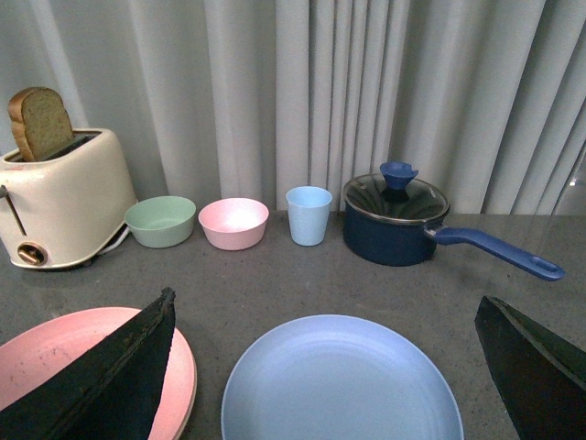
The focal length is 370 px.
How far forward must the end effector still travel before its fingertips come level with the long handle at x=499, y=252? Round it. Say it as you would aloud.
thirty centimetres
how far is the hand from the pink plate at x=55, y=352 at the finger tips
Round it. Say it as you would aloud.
forty-two centimetres
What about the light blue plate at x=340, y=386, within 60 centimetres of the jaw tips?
yes
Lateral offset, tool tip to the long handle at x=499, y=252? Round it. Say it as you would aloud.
twenty-five centimetres right
